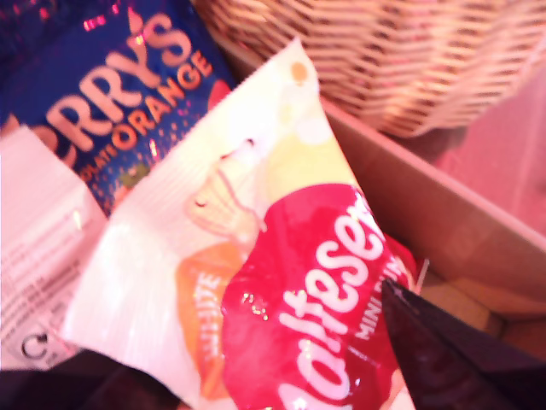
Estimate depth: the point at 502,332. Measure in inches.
7.9 in
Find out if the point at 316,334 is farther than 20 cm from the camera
no
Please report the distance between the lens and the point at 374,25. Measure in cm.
14.1 cm
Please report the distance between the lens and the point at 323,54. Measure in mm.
154 mm
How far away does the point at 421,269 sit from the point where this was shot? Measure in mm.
197 mm
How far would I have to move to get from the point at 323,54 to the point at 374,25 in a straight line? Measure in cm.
2.2 cm
